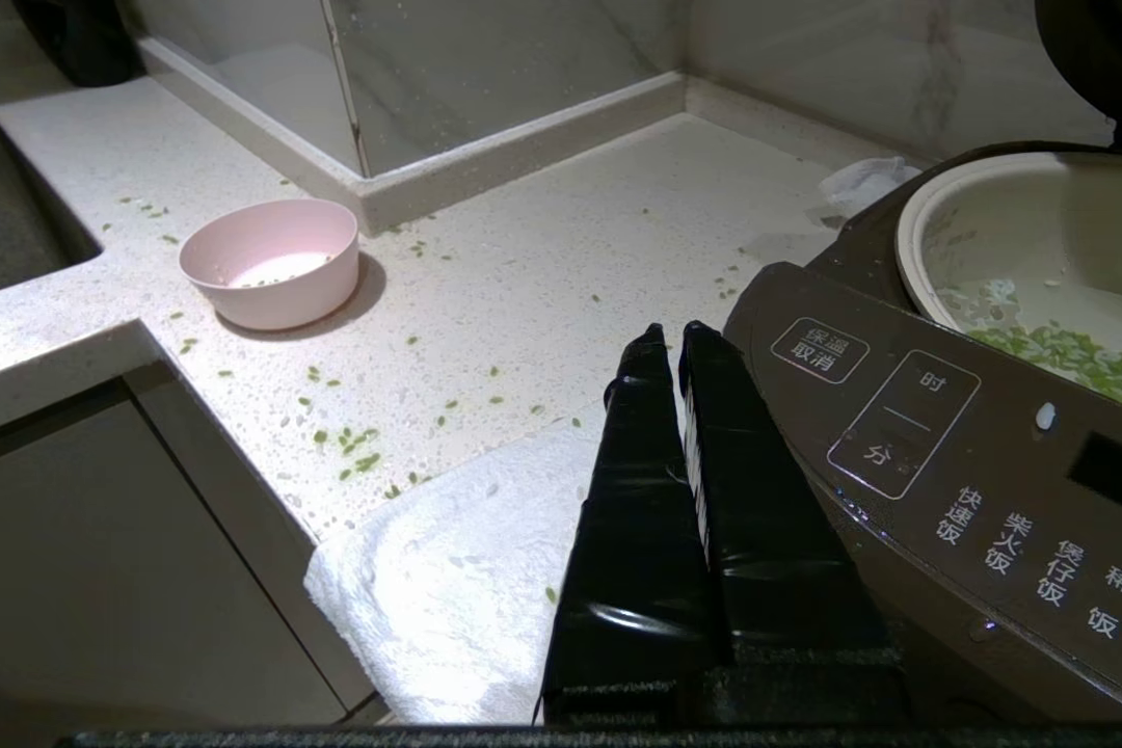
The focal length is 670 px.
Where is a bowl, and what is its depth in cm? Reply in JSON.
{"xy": [270, 261], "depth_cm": 48.8}
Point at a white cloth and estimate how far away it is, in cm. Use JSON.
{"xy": [427, 583], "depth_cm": 30.1}
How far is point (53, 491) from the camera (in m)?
0.502
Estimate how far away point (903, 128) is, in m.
0.610
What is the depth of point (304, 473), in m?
0.352
